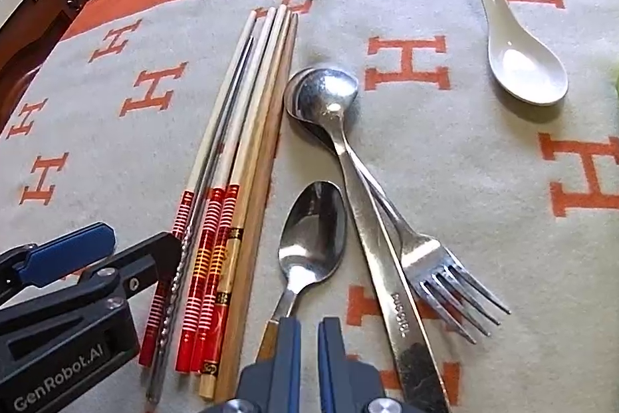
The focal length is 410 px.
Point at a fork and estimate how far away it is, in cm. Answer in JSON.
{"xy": [432, 271], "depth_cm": 15.3}
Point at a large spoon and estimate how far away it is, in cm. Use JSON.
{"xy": [322, 100], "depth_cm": 19.8}
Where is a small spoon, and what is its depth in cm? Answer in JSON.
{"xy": [524, 66], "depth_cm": 18.1}
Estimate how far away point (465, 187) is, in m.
0.166
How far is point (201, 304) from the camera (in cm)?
17.4
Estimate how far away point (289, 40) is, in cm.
23.7
